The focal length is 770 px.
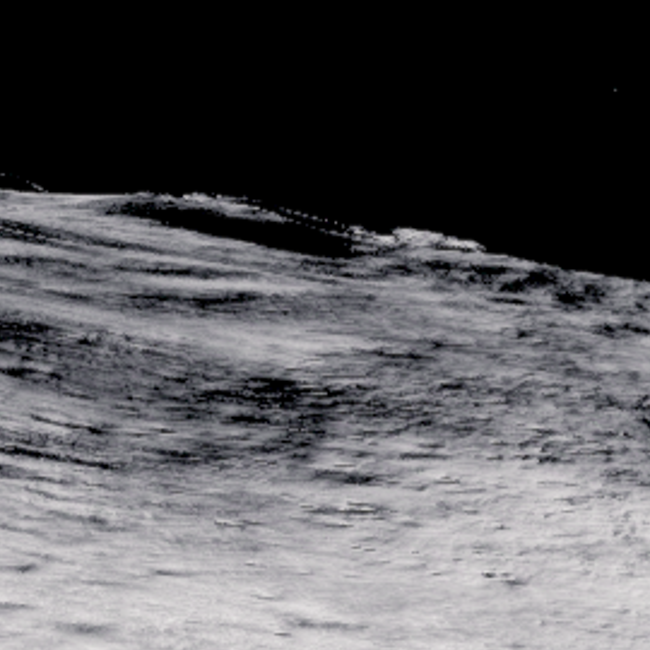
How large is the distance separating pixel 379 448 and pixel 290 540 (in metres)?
13.8

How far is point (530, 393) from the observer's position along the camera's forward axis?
2033 inches

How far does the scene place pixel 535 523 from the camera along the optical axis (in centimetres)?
2459

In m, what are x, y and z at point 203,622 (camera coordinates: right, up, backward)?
(-1.79, -4.35, -10.73)

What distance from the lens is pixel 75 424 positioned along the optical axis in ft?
81.5

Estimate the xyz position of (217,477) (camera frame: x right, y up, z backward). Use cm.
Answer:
(-334, -475, -2299)

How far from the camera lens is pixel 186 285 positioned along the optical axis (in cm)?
7434

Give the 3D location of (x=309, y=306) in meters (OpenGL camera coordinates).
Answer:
(-1.81, 1.35, -73.38)

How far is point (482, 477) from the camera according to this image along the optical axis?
2969cm

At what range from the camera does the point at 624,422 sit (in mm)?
47731

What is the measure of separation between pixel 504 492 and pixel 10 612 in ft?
71.3

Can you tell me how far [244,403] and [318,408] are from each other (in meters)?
3.90

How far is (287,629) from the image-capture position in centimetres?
1144

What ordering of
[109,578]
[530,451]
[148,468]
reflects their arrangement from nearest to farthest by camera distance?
[109,578] < [148,468] < [530,451]

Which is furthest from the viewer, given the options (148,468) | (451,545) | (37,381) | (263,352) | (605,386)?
(605,386)

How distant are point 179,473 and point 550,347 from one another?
5667cm

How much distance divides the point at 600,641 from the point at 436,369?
40629mm

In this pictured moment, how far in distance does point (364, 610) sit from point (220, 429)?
16.3 metres

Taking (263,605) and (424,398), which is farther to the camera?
(424,398)

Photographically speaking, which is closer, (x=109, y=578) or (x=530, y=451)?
(x=109, y=578)

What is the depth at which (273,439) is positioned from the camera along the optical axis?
29.7 m

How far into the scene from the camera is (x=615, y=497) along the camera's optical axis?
99.4ft

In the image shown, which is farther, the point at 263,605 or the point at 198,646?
the point at 263,605
